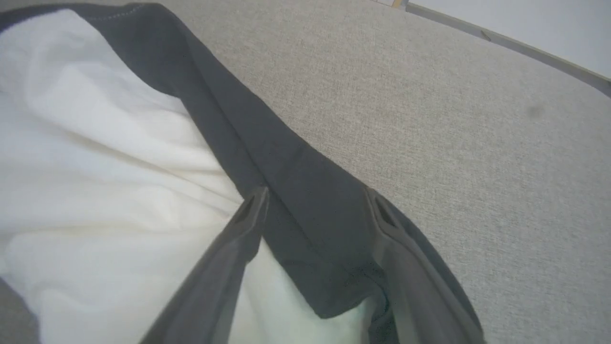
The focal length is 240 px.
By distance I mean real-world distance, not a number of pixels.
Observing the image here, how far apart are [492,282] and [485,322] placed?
0.025 meters

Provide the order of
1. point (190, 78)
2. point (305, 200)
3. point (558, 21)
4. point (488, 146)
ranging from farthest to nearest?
1. point (558, 21)
2. point (488, 146)
3. point (190, 78)
4. point (305, 200)

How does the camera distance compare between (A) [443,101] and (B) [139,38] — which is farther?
(A) [443,101]

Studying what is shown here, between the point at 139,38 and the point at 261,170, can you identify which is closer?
the point at 261,170

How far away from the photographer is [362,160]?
0.159 metres

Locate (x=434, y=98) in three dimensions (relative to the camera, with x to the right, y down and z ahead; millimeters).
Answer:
(112, -64, 202)

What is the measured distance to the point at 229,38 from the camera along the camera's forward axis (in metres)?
0.191

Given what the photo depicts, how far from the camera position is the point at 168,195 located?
0.125 meters

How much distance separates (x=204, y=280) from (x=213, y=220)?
0.068 metres

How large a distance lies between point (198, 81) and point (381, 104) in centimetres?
13.6

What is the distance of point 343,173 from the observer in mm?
149

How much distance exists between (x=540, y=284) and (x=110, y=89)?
0.998 ft

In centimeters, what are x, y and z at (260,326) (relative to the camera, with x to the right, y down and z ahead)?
(-2.2, 7.6, 11.4)

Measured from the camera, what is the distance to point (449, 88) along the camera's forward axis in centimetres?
21.4

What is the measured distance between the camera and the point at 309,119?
16.7cm

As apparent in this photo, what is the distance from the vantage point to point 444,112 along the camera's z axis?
197mm

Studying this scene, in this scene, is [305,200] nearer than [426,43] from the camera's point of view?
Yes

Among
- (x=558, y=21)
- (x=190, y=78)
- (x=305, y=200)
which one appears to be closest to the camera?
(x=305, y=200)

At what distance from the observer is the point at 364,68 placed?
0.666ft

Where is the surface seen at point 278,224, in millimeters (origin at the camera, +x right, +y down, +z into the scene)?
(-15, 29, 132)

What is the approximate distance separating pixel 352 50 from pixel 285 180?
0.480 feet

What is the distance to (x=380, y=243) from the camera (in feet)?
0.267

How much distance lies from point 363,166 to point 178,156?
0.377ft
